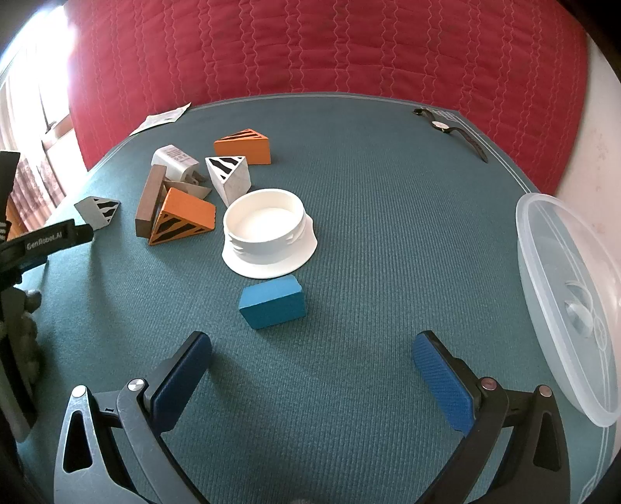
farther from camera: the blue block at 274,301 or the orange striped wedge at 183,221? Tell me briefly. The orange striped wedge, I'd say.
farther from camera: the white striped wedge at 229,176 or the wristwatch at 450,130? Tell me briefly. The wristwatch, I'd say.
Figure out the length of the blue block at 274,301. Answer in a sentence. That's around 3.2cm.
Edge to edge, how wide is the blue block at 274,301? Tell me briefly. Close to 2.3cm.
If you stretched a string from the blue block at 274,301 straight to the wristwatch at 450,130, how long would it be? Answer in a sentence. That's roughly 36.7cm.
